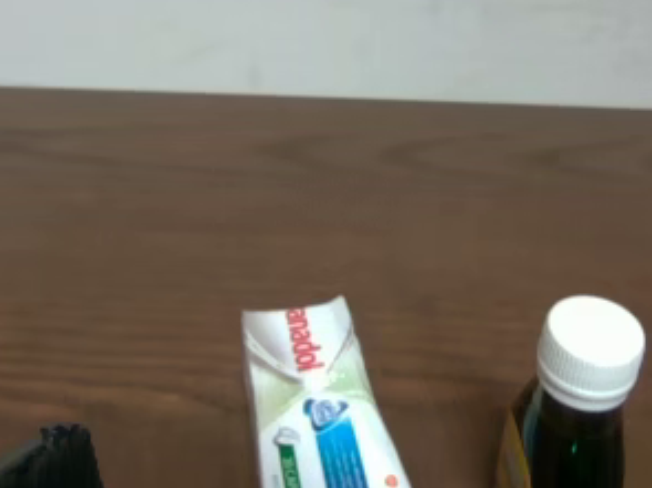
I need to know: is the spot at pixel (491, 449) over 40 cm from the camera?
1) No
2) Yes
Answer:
1
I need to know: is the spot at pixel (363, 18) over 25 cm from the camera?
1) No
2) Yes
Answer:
2
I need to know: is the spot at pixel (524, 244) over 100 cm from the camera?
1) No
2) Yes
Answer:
1
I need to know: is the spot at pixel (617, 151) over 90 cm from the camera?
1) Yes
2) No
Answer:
2
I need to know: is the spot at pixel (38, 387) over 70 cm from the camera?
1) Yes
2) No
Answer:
2
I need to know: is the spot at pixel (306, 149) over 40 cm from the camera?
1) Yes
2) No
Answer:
1
